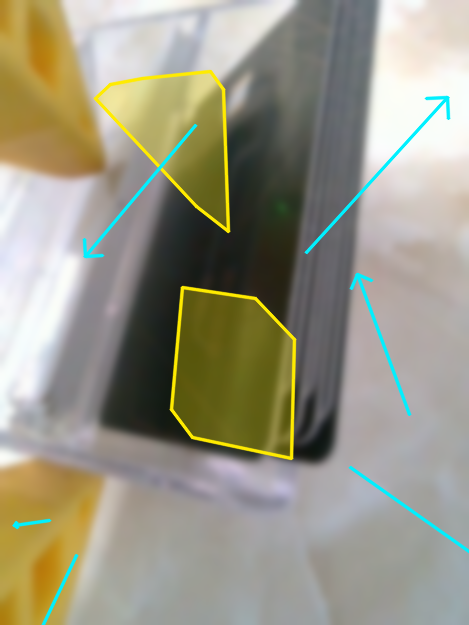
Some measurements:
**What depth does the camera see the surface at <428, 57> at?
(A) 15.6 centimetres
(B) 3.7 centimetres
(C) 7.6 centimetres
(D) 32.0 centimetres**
A

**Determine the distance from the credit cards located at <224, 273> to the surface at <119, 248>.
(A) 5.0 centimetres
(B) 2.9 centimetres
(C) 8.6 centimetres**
C

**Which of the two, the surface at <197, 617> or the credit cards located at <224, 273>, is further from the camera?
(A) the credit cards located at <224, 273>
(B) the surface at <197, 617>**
B

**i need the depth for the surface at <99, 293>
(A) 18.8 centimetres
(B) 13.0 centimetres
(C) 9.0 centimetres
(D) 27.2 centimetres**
B

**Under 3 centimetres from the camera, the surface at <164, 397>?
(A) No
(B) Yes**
A

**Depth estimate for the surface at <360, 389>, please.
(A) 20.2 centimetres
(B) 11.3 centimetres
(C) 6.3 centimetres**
B

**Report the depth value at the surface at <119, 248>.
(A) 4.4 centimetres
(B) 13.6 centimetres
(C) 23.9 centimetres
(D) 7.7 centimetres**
B

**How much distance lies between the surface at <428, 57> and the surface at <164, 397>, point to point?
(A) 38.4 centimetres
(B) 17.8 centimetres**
B

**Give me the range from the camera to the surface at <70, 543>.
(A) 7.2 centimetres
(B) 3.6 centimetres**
A

